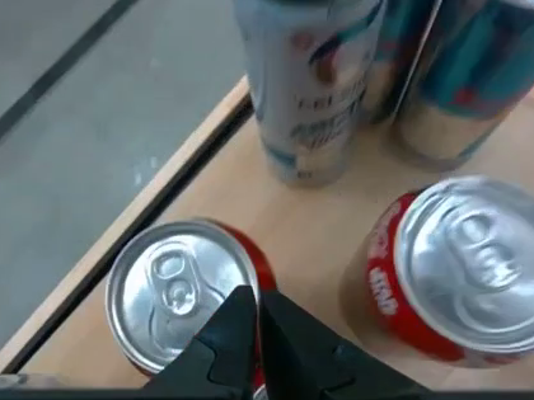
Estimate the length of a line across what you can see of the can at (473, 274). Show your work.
Physical span: about 5.8 cm
Endpoints: (418, 348), (531, 198)
Apparent span = sqrt((531 - 418)^2 + (348 - 198)^2) = 188 px
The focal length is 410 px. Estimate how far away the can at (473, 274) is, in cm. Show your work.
Depth = focal length * physical span / apparent span = 410 * 5.8 / 188 = 12.6 cm
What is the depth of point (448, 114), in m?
0.203
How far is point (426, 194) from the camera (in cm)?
13.1
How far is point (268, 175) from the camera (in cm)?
27.6
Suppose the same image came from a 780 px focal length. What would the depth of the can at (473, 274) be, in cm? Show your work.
Depth = focal length * physical span / apparent span = 780 * 5.8 / 188 = 24.1 cm
